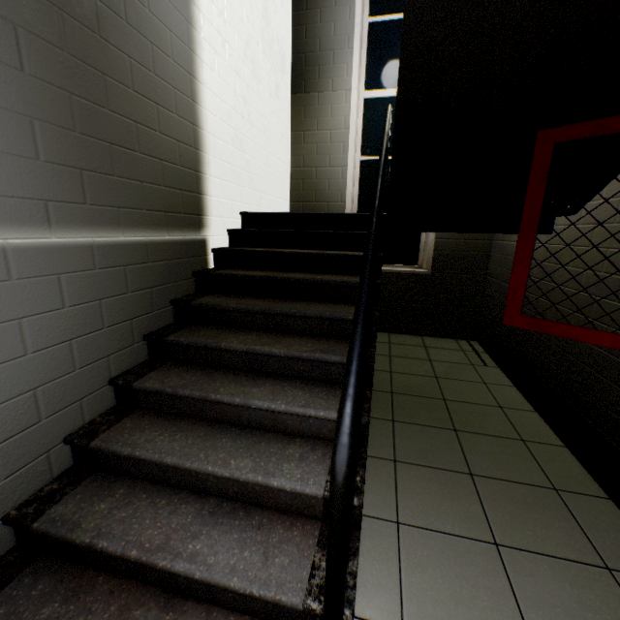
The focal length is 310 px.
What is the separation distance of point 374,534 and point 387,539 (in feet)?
0.24

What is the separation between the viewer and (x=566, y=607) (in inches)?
53.5

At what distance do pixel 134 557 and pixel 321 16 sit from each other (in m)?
5.88

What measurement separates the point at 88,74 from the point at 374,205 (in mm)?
1569

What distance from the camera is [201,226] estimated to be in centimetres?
261

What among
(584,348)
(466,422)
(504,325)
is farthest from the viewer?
(504,325)

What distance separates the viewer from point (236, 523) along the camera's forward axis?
1.33 m

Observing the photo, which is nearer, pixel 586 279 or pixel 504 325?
pixel 586 279

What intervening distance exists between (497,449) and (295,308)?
6.15 ft

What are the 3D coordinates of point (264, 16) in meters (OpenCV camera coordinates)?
(-0.51, -3.29, 3.48)

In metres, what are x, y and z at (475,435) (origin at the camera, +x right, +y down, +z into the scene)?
(1.34, 1.02, 2.52)

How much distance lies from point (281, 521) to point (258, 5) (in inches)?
182

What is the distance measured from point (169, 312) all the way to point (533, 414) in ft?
10.7

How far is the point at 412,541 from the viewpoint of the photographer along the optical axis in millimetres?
1638

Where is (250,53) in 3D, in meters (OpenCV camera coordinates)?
(-0.62, -2.66, 3.21)

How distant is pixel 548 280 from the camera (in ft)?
9.34

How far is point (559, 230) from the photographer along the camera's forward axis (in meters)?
2.74

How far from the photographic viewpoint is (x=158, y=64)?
1992 millimetres

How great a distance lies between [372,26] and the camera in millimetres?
4285

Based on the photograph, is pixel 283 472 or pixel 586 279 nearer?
pixel 283 472

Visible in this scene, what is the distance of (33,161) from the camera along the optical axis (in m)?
1.34

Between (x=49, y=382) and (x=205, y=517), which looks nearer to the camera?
(x=205, y=517)

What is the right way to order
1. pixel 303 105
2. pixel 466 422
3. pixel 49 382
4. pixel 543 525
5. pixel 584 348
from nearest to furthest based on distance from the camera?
pixel 49 382 → pixel 543 525 → pixel 584 348 → pixel 466 422 → pixel 303 105
